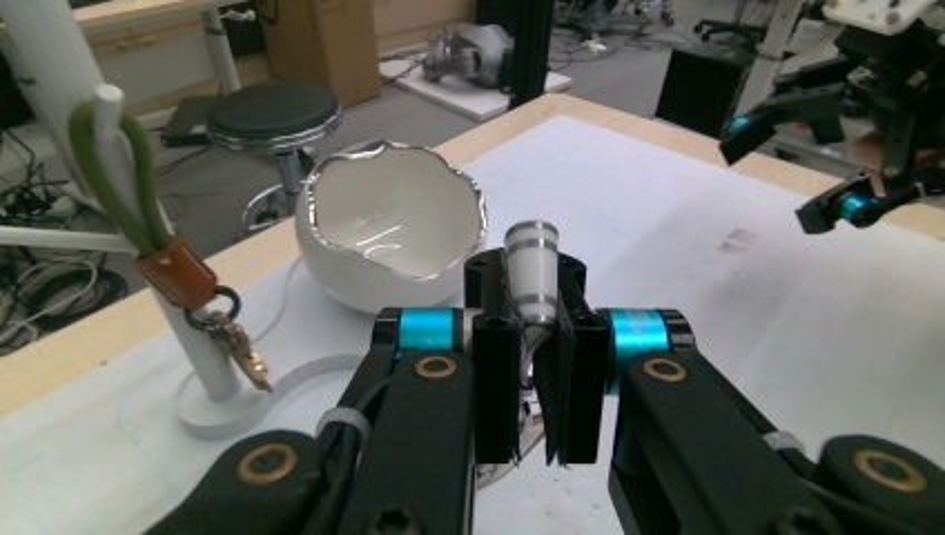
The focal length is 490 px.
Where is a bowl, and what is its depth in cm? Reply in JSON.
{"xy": [391, 206], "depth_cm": 38.9}
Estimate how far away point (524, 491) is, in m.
0.276
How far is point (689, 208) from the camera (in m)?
0.509
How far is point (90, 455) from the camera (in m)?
0.285
